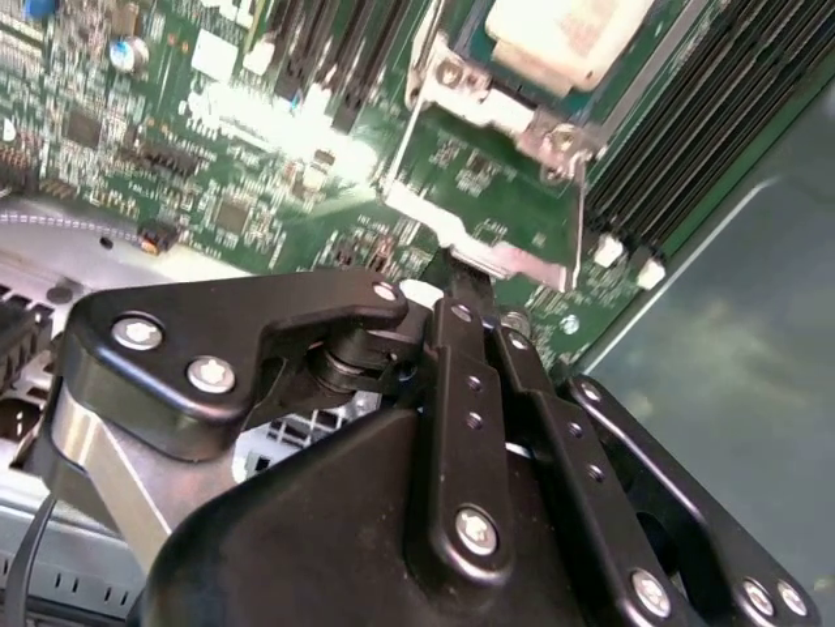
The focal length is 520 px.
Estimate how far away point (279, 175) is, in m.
0.194
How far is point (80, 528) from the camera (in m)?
0.181
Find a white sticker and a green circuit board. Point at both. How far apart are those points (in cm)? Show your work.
White sticker: pixel (215, 55), depth ≈ 17.2 cm
Green circuit board: pixel (277, 196), depth ≈ 19.8 cm
Offset in the image plane ≈ 4.4 cm
Depth offset = 19.8 − 17.2 = 2.6 cm
Total distance = √(offset in the image plane² + depth offset²) = √(4.4² + 2.6²) = 5.1 cm
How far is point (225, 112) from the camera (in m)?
0.182
